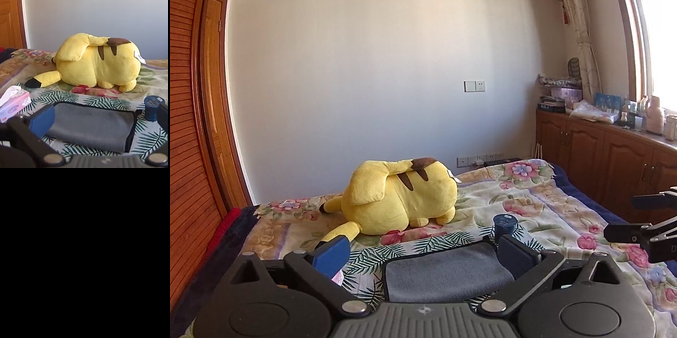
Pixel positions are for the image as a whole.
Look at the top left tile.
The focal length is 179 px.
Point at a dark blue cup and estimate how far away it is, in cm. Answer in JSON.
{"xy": [151, 107], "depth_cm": 52.7}
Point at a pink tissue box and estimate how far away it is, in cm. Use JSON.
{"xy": [9, 105], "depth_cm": 53.7}
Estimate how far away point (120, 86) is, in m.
0.786
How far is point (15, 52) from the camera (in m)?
1.080
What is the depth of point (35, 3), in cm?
185.9
